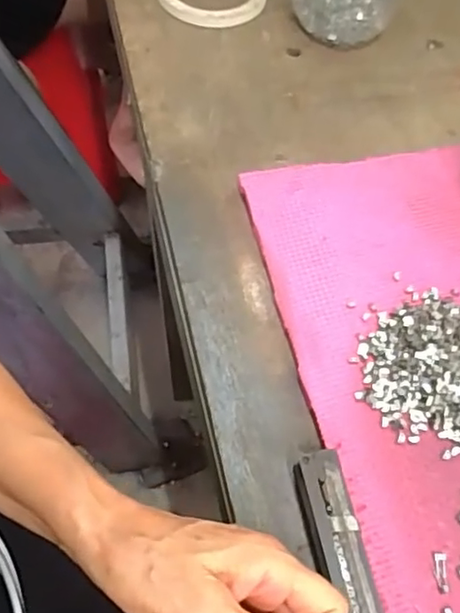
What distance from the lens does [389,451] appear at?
338 millimetres

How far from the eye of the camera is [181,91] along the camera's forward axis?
0.484 metres

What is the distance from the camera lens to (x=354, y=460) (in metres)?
0.335

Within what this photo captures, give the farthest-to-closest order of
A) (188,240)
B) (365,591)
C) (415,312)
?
(188,240) > (415,312) > (365,591)

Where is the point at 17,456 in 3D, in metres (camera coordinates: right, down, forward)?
(-0.101, 0.073, 0.289)

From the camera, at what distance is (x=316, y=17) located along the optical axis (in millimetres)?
524

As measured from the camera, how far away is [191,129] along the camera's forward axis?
18.35 inches

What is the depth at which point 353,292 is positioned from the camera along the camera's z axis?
0.390 metres

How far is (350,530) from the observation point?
29.8cm

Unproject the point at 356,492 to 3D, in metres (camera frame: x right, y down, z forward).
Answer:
(0.073, 0.105, 0.326)

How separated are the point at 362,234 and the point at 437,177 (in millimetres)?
86

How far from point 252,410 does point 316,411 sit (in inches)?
1.53

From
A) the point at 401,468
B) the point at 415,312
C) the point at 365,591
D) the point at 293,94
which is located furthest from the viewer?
the point at 293,94

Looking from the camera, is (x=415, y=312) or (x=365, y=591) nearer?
(x=365, y=591)

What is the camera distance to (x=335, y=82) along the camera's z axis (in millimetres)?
502

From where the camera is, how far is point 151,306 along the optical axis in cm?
117.7

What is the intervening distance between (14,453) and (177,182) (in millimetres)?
234

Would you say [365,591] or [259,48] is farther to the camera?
[259,48]

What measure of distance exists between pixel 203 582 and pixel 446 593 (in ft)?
0.463

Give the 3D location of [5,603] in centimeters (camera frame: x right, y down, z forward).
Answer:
(-15.6, 21.1, 41.8)

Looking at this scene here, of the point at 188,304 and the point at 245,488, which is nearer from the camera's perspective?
the point at 245,488

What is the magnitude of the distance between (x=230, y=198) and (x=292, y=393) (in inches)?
6.04

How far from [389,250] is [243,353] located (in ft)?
0.417
